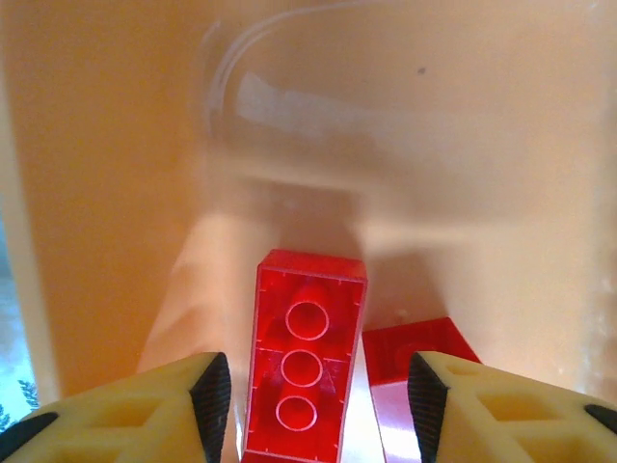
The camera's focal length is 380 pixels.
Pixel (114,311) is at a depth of 87 millimetres.
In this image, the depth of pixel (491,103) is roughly 116 millimetres.
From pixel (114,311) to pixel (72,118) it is 43 millimetres.
